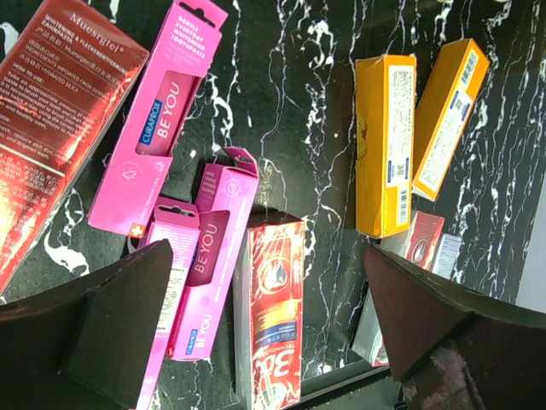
**Is the pink box @ column 228, row 188 within a radius of 5 centimeters around the gripper fingertips? Write 1 for yes and 0 for no.**
0

